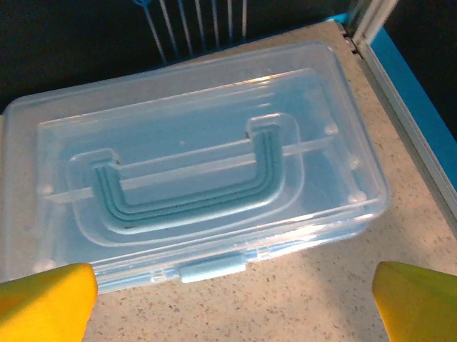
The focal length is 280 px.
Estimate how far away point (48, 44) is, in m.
0.290
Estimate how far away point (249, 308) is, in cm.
27.1
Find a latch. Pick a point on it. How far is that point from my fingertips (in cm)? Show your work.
Where the fingertips would meet: at (233, 277), depth ≈ 9.3 cm
Latch: at (212, 269), depth ≈ 20.4 cm
Ahead = object depth − fingertip depth = 20.4 − 9.3 = 11.1 cm
Right of the fingertips ≈ -1.4 cm
Down from the fingertips ≈ 3.5 cm
Total distance = √(ahead² + right² + down²) = √(11.1² + (-1.4)² + 3.5²) = 11.7 cm
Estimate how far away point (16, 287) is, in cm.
7.4
